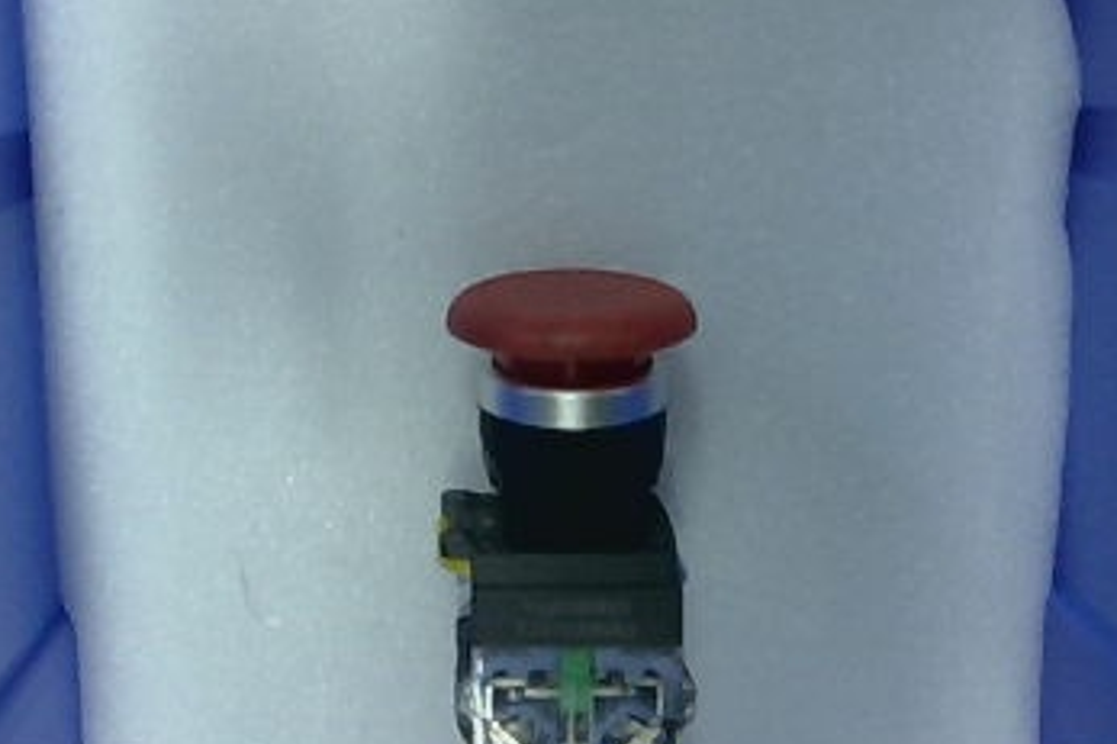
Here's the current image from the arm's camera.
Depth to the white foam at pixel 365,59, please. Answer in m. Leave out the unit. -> 0.245
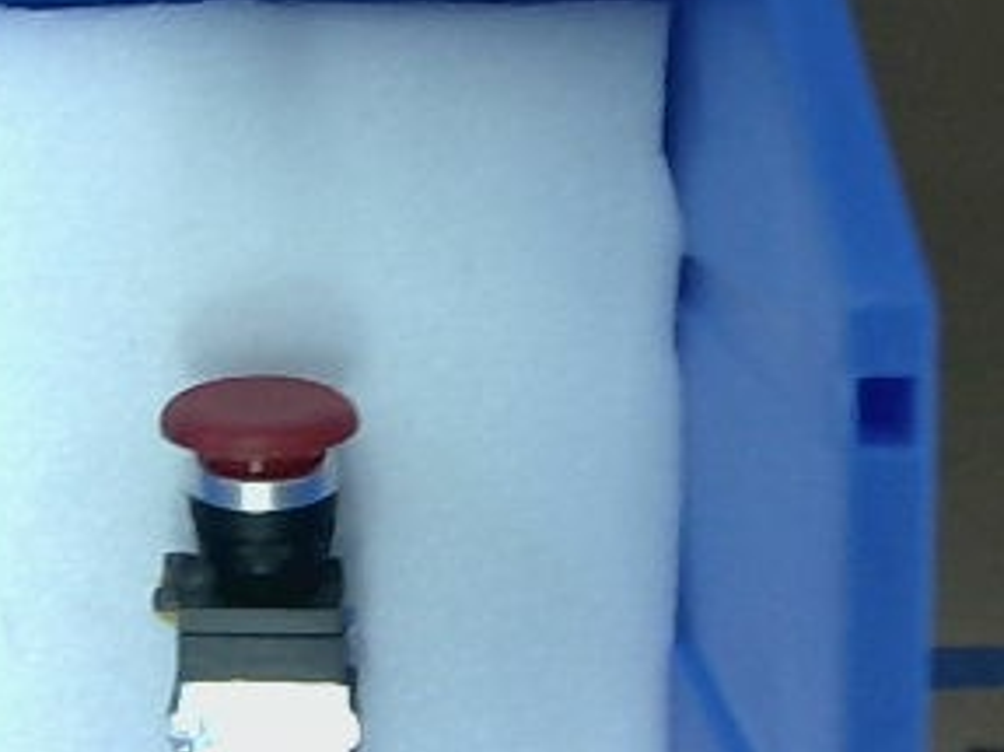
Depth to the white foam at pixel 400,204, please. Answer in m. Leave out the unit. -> 0.328
